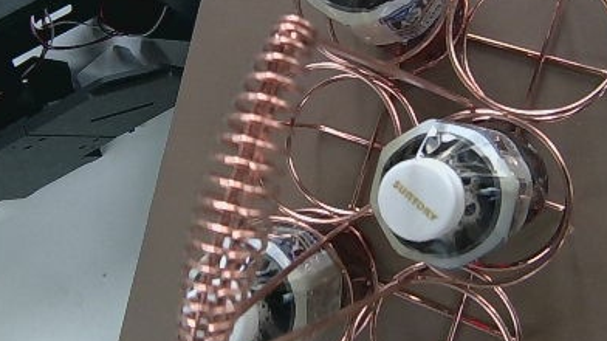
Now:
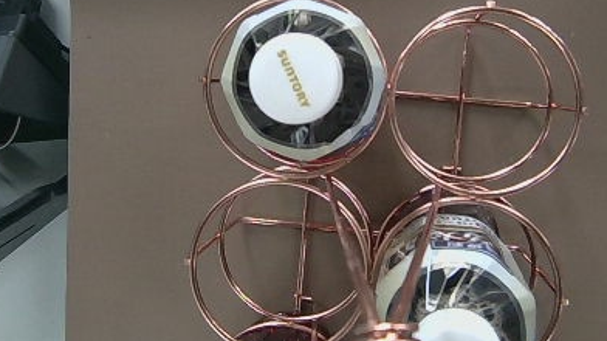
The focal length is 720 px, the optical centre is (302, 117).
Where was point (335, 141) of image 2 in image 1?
[374, 11]
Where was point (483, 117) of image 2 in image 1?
[563, 80]
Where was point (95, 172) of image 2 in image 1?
[208, 61]
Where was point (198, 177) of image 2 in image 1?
hidden
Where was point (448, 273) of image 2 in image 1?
[444, 140]
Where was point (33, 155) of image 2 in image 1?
[168, 52]
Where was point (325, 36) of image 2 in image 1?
out of view
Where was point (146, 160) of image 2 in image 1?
[251, 59]
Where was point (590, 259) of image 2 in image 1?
out of view
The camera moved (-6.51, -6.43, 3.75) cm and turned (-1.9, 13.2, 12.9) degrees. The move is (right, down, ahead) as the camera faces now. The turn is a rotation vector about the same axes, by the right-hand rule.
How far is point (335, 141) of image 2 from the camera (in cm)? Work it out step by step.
Match in image 1: (374, 11)
Lens distortion: small
Without the rotation = (374, 11) rotated by (1.9, -13.2, -12.9) degrees = (180, -9)
Disparity in x = 180 - 335 = -155 px
Pixels from centre = 180 - 302 = -122 px
Depth = (focal length * move right - pixels from centre * move ahead) / disparity = (720 * (-6.51) - (-122) * 3.75) / (-155) = (-4687.2 - (-457.5)) / (-155) = -4229.7 / (-155) = 27.3 cm
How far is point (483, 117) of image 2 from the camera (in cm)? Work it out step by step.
Match in image 1: (563, 80)
Lens distortion: small
Without the rotation = (563, 80) rotated by (1.9, -13.2, -12.9) degrees = (372, 22)
Disparity in x = 372 - 483 = -111 px
Pixels from centre = 372 - 302 = 70 px
Depth = (focal length * move right - pixels from centre * move ahead) / disparity = (720 * (-6.51) - 70 * 3.75) / (-111) = (-4687.2 - 262.5) / (-111) = -4949.7 / (-111) = 44.6 cm
